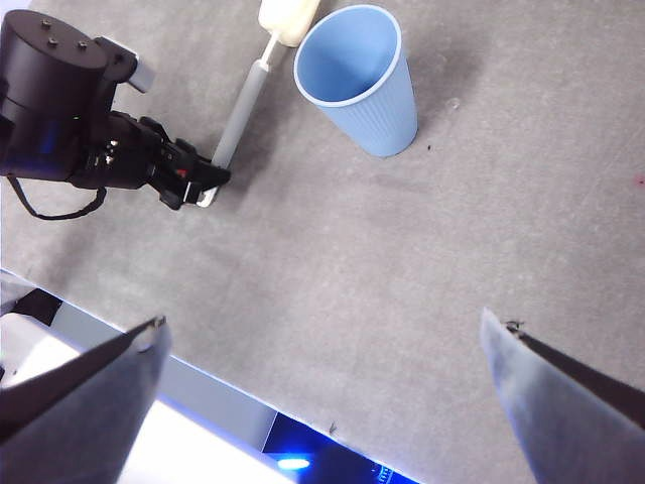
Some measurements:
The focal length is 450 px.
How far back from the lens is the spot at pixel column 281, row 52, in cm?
49.8 cm

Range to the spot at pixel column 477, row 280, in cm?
34.6 cm

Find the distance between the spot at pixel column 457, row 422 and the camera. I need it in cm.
32.3 cm

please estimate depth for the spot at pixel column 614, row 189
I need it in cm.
32.6 cm

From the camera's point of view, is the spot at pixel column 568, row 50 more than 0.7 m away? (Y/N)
N

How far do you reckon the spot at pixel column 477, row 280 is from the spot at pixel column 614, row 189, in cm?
11.5 cm

